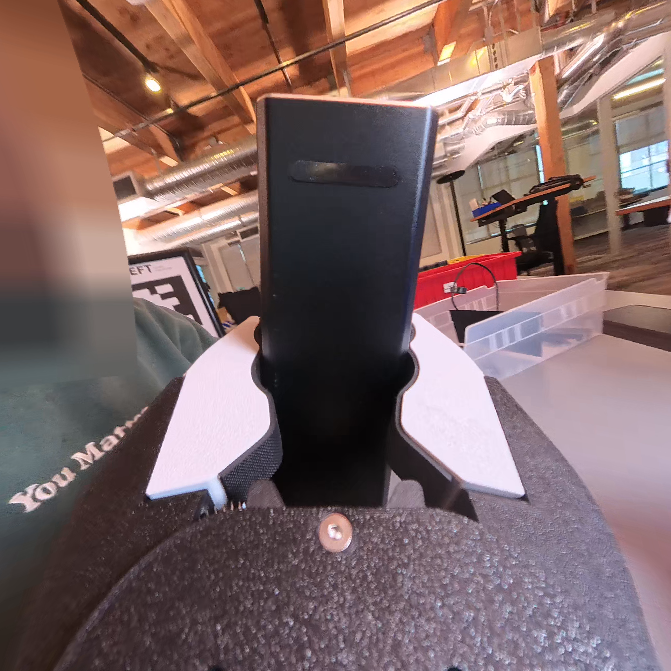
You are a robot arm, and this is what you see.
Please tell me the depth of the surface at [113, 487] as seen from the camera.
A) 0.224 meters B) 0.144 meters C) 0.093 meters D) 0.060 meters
D
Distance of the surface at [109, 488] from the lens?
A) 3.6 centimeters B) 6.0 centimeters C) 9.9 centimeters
B
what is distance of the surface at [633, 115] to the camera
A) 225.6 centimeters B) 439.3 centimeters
B
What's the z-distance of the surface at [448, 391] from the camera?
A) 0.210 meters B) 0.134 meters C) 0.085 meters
C
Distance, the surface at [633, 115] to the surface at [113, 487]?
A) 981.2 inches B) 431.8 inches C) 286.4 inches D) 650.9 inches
C
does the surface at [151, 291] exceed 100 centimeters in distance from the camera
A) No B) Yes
A
